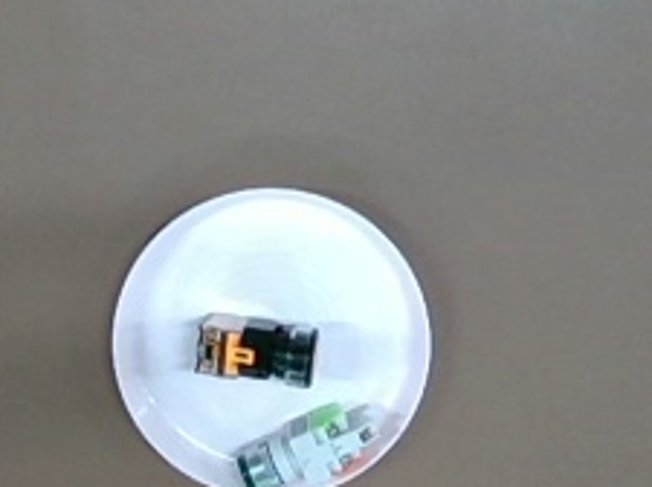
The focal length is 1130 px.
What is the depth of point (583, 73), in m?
0.646
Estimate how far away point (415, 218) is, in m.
0.657
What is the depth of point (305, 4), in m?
0.647
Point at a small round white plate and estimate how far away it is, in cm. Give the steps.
Pixel: (291, 256)
Opposite edges: (160, 233), (382, 454)
Span in pixels = sqrt((382 - 160)^2 + (454 - 233)^2) = 313 px
True span: about 18.1 cm
Distance = focal length * true span / span in pixels = 1130 * 18.1 / 313 = 65.3 cm
